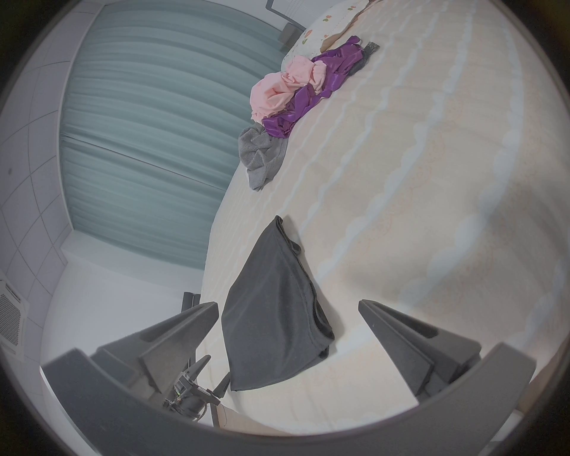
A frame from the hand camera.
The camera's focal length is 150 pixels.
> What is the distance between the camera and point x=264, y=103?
~32.4 cm
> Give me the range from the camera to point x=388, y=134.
~13.0 cm
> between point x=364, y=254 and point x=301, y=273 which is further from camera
point x=301, y=273
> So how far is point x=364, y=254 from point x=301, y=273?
~7.8 cm
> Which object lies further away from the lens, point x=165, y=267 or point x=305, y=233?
point x=165, y=267
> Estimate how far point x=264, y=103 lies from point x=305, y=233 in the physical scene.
~35.4 cm
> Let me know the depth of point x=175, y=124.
~107.8 cm
